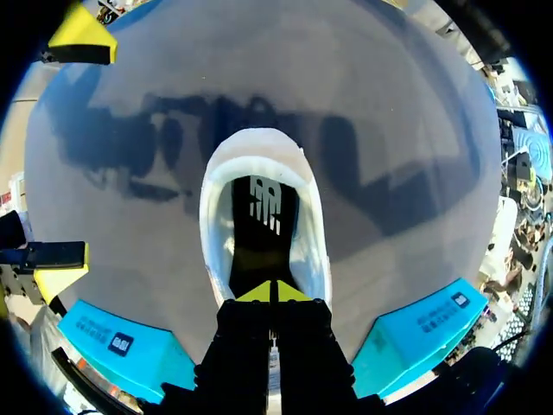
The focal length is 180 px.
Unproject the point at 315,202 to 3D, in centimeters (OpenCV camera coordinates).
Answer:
(2.5, -0.6, 11.2)

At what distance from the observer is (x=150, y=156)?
0.572 feet

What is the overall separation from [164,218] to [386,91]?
33.1 centimetres

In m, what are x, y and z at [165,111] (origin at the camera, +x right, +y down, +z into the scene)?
(-0.128, -0.117, 0.161)

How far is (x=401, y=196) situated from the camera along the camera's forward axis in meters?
0.211

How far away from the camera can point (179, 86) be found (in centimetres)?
15.4

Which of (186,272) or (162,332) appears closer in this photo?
(186,272)

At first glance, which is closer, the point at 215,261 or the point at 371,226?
the point at 215,261

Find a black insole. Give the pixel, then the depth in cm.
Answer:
(258, 230), 16.9 cm

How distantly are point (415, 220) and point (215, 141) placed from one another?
0.300 m

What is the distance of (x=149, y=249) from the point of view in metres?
0.207

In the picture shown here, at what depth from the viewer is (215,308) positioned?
0.240m

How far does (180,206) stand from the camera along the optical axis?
194mm

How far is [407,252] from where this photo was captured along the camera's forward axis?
0.784ft

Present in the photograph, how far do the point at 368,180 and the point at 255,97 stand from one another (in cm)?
16.3

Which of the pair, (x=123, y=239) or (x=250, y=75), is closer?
(x=250, y=75)

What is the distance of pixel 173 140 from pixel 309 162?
0.156 metres

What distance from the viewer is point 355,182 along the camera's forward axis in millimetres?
201
